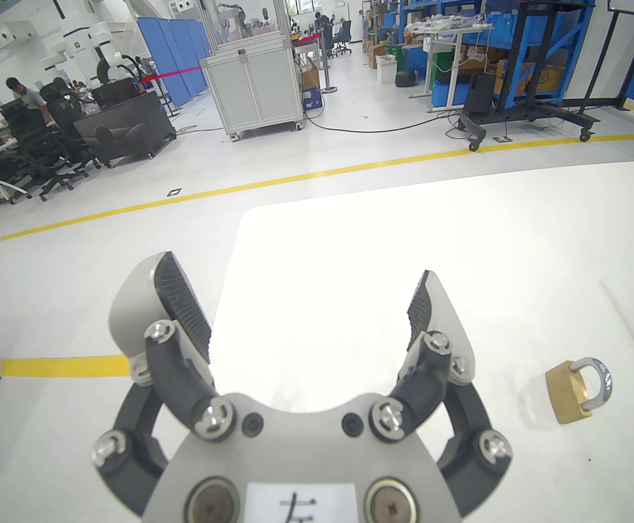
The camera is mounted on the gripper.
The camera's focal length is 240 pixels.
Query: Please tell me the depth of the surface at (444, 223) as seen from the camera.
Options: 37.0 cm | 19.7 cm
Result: 37.0 cm
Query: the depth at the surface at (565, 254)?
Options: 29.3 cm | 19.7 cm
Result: 29.3 cm
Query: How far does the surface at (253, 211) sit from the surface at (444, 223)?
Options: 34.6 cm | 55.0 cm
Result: 34.6 cm
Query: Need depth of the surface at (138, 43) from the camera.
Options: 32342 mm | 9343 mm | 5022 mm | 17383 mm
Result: 5022 mm
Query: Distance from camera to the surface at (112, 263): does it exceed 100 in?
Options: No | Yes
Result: No
